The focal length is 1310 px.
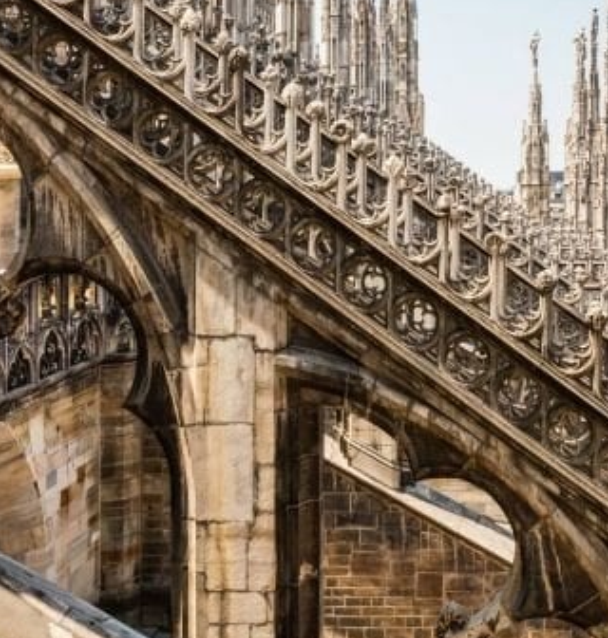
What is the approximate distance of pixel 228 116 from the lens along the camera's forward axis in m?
7.69

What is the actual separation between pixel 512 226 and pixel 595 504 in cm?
1521

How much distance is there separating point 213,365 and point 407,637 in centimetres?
771

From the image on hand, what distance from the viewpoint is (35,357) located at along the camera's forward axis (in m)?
13.0

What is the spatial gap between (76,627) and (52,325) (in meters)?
5.53

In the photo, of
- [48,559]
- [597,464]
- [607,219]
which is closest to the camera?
[597,464]

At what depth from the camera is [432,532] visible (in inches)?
566

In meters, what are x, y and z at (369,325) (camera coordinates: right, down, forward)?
(0.38, 0.04, 7.56)

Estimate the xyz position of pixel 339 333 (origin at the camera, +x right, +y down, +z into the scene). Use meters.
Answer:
(0.20, 0.08, 7.65)

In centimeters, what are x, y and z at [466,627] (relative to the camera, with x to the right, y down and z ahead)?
(95, 180, 783)

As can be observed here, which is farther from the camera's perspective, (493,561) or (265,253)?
(493,561)

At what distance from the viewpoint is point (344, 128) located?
7.82 metres

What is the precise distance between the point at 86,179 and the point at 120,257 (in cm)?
50

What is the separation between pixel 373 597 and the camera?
47.9 ft

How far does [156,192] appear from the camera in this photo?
299 inches

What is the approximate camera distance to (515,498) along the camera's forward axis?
7497mm

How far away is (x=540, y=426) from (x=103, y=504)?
9165 millimetres

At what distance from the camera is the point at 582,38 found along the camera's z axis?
4451 cm

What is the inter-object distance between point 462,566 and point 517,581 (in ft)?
22.5

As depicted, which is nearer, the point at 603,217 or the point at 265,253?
the point at 265,253

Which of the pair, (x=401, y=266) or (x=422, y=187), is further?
(x=422, y=187)

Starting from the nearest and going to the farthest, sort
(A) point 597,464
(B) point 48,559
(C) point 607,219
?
(A) point 597,464
(B) point 48,559
(C) point 607,219

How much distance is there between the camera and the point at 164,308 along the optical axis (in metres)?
7.70
